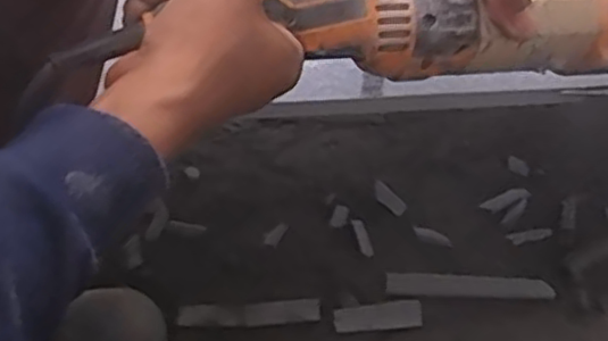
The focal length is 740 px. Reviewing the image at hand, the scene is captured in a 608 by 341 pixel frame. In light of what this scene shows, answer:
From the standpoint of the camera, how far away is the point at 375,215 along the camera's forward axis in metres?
0.733

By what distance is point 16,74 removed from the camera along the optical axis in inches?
15.74

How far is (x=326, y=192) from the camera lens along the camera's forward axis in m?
0.745

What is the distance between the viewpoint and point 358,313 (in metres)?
0.654

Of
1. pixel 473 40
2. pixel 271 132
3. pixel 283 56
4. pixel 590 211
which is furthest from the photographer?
pixel 271 132

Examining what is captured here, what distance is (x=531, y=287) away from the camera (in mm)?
677

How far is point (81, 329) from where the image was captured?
0.592m

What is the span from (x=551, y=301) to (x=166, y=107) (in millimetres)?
459

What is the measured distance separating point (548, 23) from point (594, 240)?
31.8 cm

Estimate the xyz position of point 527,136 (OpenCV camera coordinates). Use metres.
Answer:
(0.237, -0.036, 0.794)

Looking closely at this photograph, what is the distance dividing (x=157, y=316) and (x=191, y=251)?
90mm

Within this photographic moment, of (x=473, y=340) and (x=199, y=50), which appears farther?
(x=473, y=340)

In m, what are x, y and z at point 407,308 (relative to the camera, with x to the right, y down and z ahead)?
(0.091, 0.122, 0.659)

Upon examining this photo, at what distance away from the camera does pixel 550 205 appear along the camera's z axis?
29.15 inches

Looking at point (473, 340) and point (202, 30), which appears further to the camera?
point (473, 340)

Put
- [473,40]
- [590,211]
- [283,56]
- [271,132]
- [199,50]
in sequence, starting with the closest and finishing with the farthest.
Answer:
[199,50] → [283,56] → [473,40] → [590,211] → [271,132]

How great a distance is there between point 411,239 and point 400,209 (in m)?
0.037

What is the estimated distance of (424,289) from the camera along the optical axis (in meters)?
0.673

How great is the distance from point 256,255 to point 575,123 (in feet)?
1.207

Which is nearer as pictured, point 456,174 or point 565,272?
point 565,272

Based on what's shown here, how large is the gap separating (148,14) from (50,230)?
0.157m

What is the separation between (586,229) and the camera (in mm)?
720

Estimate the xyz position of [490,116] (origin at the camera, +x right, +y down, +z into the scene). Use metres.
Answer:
(0.201, -0.058, 0.807)
